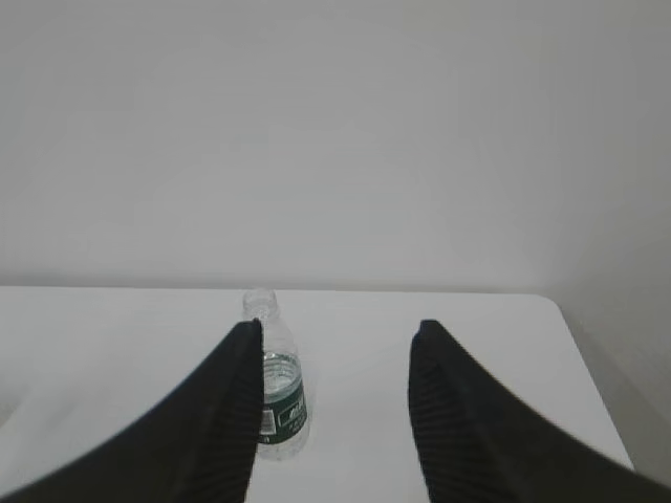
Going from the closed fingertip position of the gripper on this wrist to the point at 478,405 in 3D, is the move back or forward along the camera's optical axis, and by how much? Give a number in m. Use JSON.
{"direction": "back", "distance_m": 0.039}

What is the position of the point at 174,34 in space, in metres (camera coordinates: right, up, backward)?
(-0.185, 0.225, -0.587)

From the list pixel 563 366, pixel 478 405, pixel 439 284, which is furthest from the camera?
pixel 439 284

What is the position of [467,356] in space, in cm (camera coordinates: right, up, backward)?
(2.5, -2.4, -10.0)

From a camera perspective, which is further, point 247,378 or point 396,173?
point 396,173

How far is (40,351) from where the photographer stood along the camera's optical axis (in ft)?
2.149

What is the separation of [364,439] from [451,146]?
1.146 ft

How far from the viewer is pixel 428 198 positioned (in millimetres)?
669

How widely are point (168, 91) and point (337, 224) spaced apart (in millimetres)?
272

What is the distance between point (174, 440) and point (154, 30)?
1.984 ft

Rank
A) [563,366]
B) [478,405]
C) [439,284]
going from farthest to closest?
[439,284] → [563,366] → [478,405]

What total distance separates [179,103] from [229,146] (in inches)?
3.03

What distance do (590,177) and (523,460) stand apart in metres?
0.635

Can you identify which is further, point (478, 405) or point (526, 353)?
point (526, 353)

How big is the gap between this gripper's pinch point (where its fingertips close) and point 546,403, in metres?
0.510

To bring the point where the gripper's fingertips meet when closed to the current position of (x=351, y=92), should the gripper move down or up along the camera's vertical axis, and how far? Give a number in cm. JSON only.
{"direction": "up", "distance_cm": 18.9}

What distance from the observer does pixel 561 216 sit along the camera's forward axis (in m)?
0.660

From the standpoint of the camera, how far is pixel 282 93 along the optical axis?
0.614 m

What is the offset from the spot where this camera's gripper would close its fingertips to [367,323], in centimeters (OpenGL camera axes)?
(4.0, -9.5, -56.0)

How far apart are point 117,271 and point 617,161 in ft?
2.309

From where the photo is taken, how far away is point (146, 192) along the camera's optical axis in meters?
0.710

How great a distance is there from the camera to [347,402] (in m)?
0.563

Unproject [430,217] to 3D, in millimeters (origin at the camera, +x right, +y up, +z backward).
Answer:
(123, 20, -684)

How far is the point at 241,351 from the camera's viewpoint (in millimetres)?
99

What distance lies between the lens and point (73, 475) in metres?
0.064

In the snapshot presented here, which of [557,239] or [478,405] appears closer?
[478,405]

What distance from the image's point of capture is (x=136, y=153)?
67.9 cm
